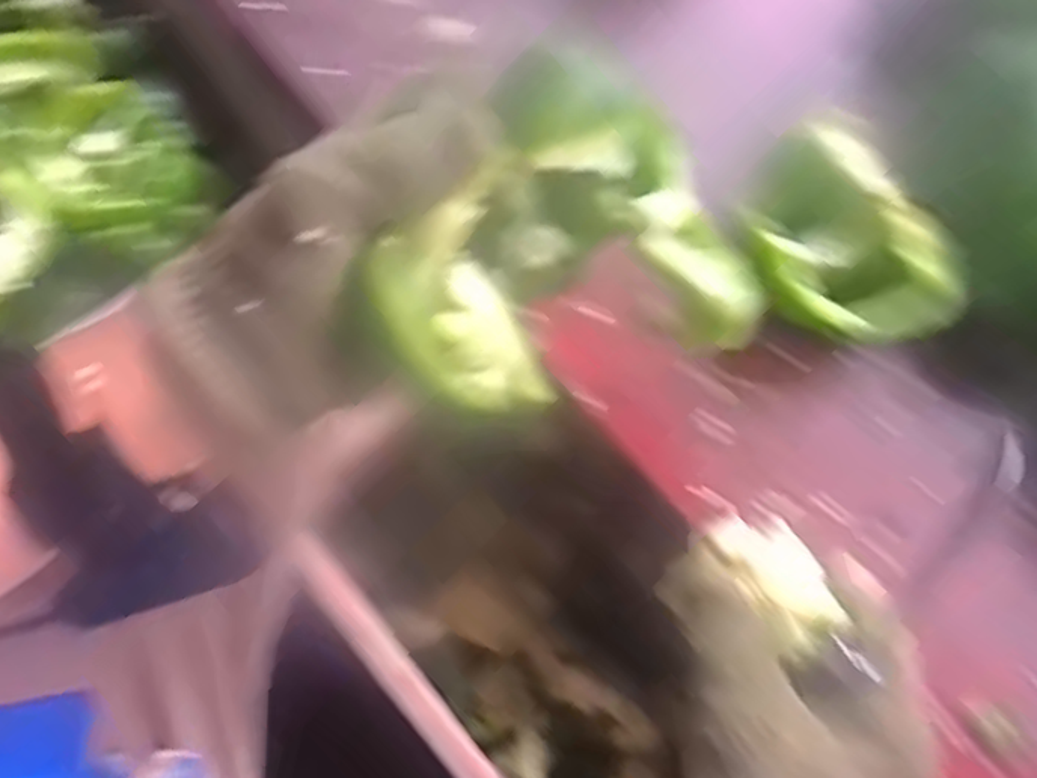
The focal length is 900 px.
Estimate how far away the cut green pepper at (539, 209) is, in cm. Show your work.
Opposite edges: (536, 46), (701, 346)
Physical size: about 10.3 cm
Size in pixels = sqrt((701 - 536)^2 + (346 - 46)^2) = 342 px
Distance from the camera = focal length * physical size / size in pixels = 900 * 10.3 / 342 = 27.1 cm
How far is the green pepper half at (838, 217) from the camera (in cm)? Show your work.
Opposite edges: (780, 136), (947, 326)
Physical size: about 12.2 cm
Size in pixels = sqrt((947 - 780)^2 + (326 - 136)^2) = 253 px
Distance from the camera = focal length * physical size / size in pixels = 900 * 12.2 / 253 = 43.4 cm
